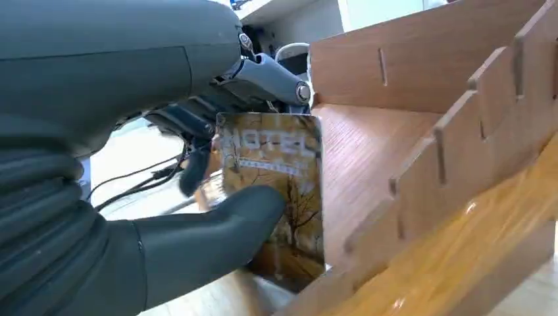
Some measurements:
Operator: If you measured straight from the spot at pixel (141, 212) to the spot at pixel (527, 291) with a ruler, what would you get? Roughly is fine.
Robot: 37 cm
Operator: If you measured straight from the spot at pixel (130, 212) to the spot at pixel (537, 288) with a ruler, what would you get? Roughly is fine.
Robot: 40 cm
Operator: Which is at less depth: the spot at pixel (141, 212) or the spot at pixel (527, 291)?
Robot: the spot at pixel (527, 291)
Operator: At what distance from the camera does the spot at pixel (130, 212) appear? Roughly is fine.
Robot: 37 cm
